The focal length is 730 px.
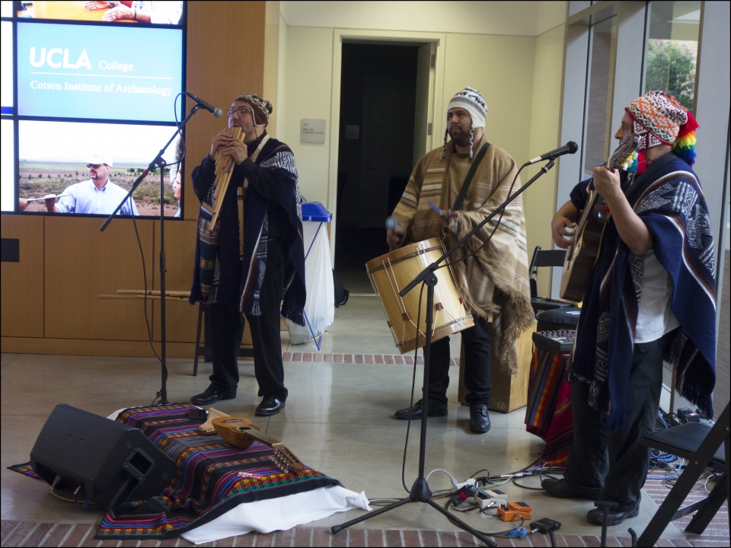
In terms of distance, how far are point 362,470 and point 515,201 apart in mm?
1566

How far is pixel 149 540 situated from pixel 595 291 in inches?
71.0

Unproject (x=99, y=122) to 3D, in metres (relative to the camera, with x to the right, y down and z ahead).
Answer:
(-1.71, -0.97, 4.66)

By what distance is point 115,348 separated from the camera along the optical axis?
480 centimetres

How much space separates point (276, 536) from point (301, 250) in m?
1.73

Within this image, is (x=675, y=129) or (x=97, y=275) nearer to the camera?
(x=675, y=129)

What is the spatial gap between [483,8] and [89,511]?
612 centimetres

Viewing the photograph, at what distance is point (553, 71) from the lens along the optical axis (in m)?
6.76

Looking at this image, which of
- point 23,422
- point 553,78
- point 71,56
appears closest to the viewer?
point 23,422

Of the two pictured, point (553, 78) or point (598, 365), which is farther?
point (553, 78)

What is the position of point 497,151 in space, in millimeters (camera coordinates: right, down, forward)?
(657, -612, 3619)

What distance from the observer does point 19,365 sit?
4480 millimetres

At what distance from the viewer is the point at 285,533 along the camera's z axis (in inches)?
99.3

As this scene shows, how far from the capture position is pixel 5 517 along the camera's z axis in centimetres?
257

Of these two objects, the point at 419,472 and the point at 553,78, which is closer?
the point at 419,472

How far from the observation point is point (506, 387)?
3.96 meters

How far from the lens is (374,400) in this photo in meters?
4.14

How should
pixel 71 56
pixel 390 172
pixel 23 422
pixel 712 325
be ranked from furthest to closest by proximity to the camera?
pixel 390 172 > pixel 71 56 > pixel 23 422 > pixel 712 325

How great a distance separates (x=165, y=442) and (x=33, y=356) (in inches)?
86.9

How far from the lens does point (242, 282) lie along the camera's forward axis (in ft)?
12.4

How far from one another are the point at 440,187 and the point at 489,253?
1.39 ft

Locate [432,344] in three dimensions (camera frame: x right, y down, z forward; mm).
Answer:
(336, 355, 3670)

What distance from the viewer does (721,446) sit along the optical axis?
7.91ft
